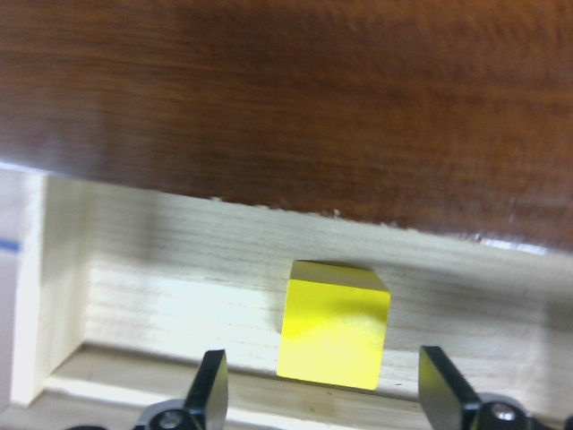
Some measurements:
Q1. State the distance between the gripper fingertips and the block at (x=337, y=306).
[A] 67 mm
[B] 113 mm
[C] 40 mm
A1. [C]

